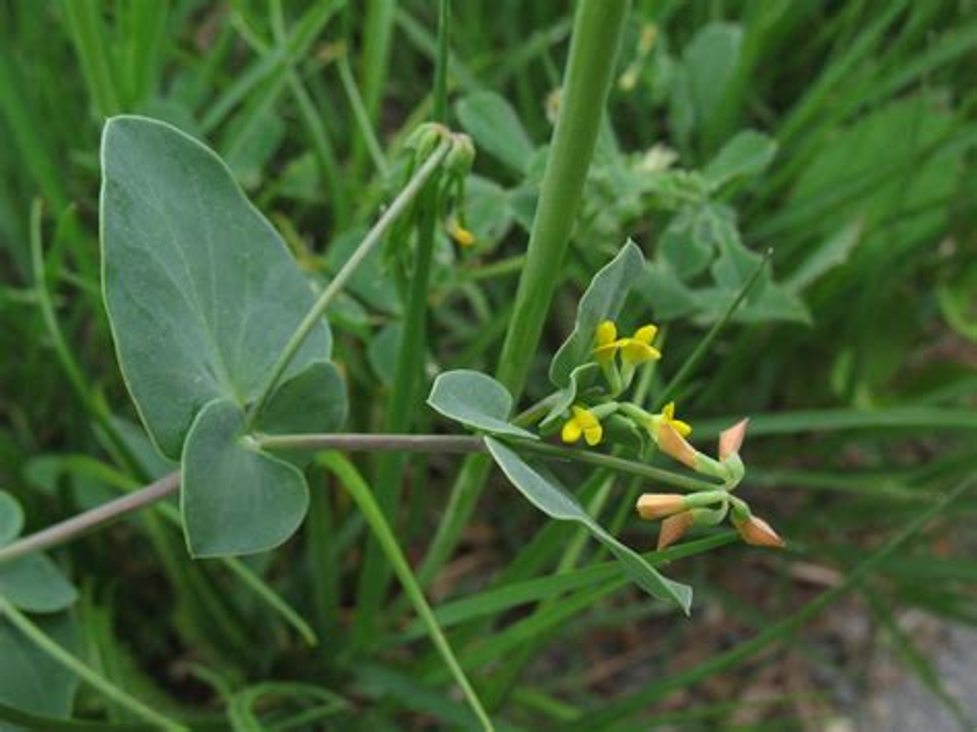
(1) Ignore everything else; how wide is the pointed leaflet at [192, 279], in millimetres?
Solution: Around 19 mm
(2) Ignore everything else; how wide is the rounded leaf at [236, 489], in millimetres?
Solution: Around 12 mm
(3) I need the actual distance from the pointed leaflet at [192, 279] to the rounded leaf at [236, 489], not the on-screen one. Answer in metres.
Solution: Around 0.022 m
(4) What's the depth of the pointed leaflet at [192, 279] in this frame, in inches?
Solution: Around 7.8 in
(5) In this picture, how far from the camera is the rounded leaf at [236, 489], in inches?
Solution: Around 7.6 in
